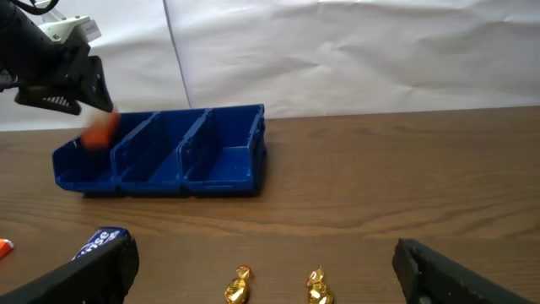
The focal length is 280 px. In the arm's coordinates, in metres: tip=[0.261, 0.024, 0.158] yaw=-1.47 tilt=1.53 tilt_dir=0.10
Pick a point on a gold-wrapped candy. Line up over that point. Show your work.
Gold-wrapped candy: at (237, 292)
Where the gripper would land: below the image
Offset right in the image ~ -0.049 m
Offset up in the image ~ 0.084 m
Image right, in the arm's axes = (cos(yaw), sin(yaw)) = (cos(-1.47), sin(-1.47)) = (0.101, -0.995)
Image up, in the arm's axes = (-sin(yaw), cos(yaw)) = (0.995, 0.101)
Move = offset right * image right + offset up * image up = -0.049 * (0.101, -0.995) + 0.084 * (0.995, 0.101) = (0.079, 0.057) m
New position = tip + move = (0.261, 0.024) + (0.079, 0.057) = (0.340, 0.081) m
Length of the move = sqrt(0.079**2 + 0.057**2) = 0.097 m
Already lined up (within 0.02 m)? 0.097 >= 0.02, so no
